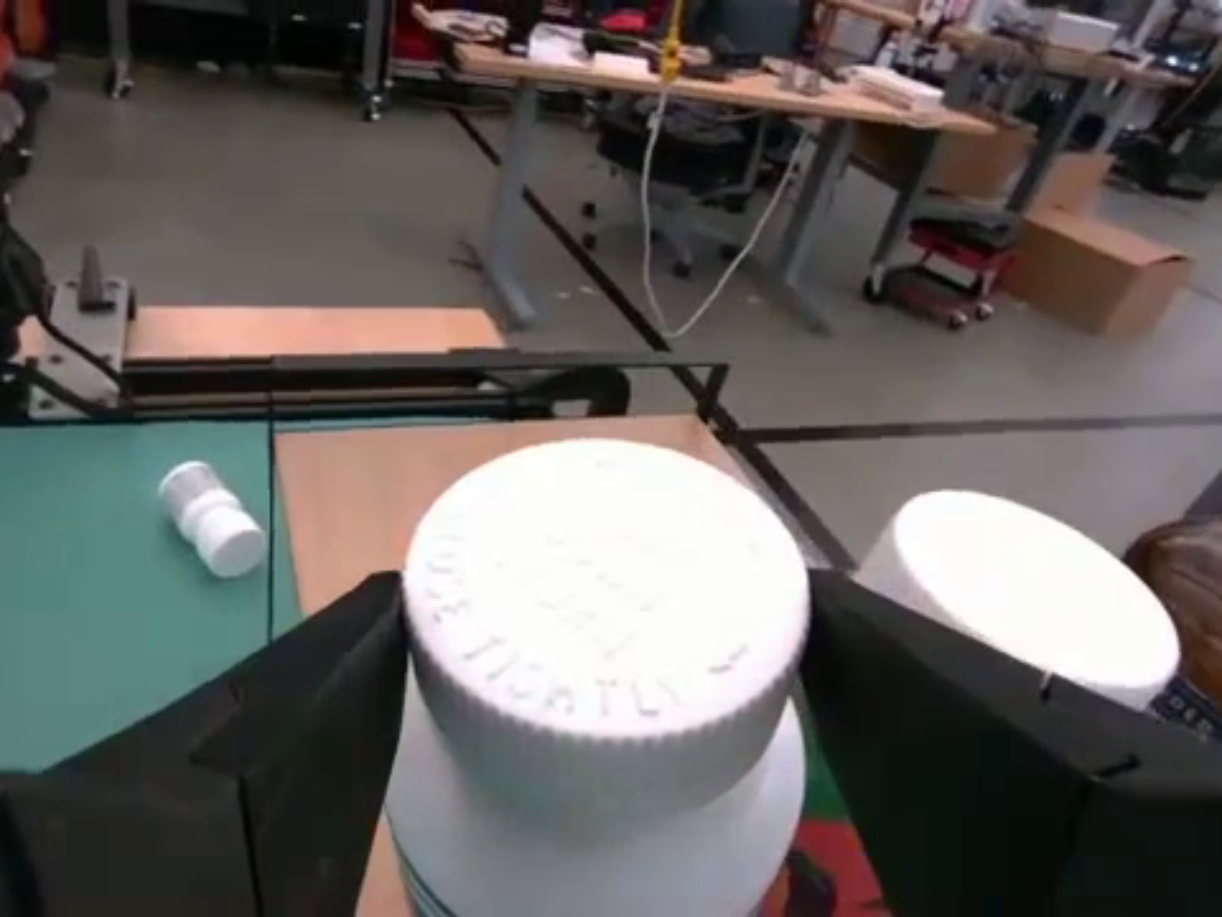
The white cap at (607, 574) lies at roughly 4 in from the camera.
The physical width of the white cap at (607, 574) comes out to 2 in.
